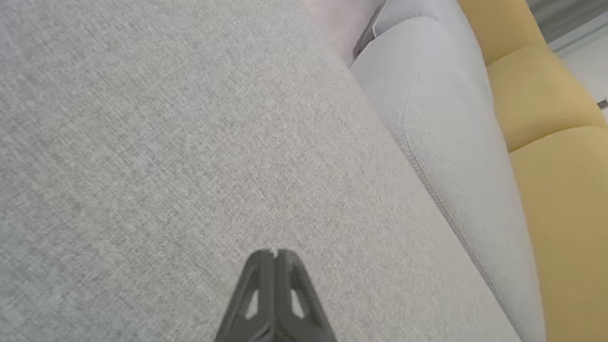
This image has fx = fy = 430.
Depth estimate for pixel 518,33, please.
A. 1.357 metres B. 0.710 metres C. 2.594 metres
C
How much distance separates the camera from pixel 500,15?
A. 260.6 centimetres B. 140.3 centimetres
A
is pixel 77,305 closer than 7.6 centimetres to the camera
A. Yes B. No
B
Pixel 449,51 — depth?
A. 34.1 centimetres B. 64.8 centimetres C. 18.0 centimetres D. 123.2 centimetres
D
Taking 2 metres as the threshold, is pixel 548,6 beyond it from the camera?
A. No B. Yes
B
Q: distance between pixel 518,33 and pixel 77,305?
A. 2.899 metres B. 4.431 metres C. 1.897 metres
A
